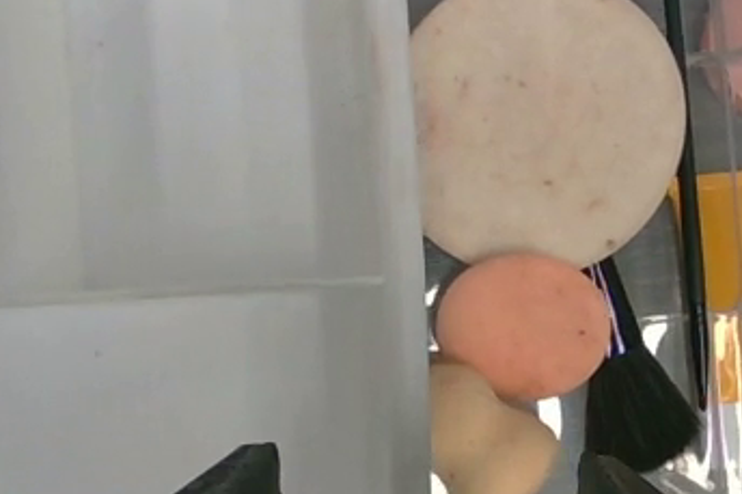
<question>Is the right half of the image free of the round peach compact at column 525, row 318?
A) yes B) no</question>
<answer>B</answer>
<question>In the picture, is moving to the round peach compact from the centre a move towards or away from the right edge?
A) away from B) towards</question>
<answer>B</answer>
